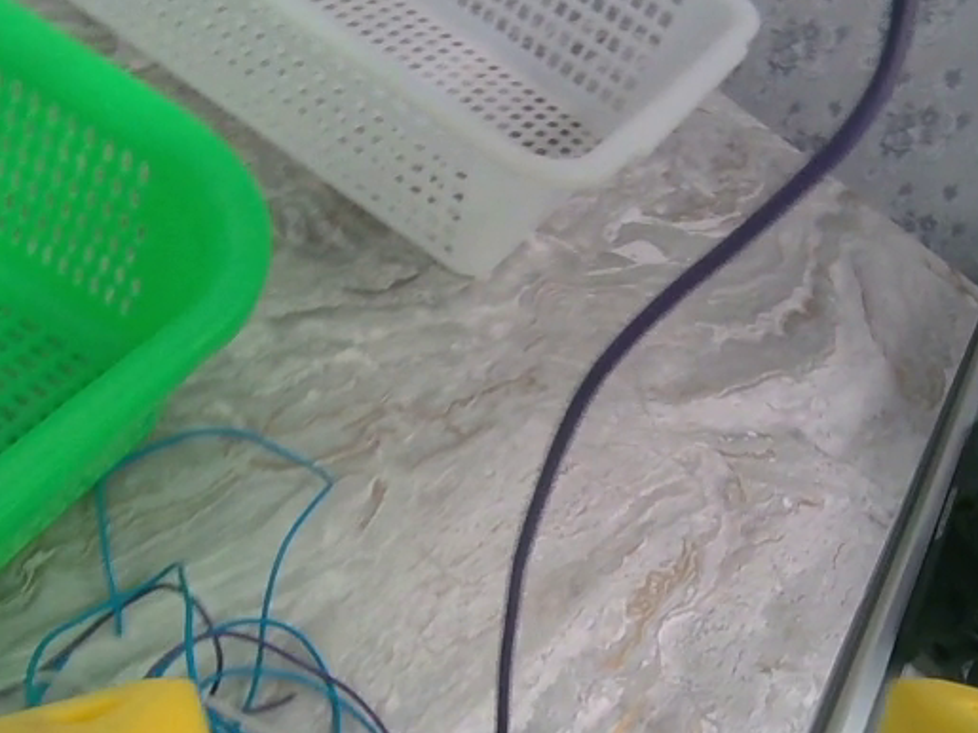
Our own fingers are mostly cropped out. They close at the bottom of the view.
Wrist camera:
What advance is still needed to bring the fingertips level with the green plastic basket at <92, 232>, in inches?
8
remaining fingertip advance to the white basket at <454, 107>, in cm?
23
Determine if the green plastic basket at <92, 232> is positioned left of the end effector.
Yes.
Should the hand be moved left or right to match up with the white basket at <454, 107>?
left
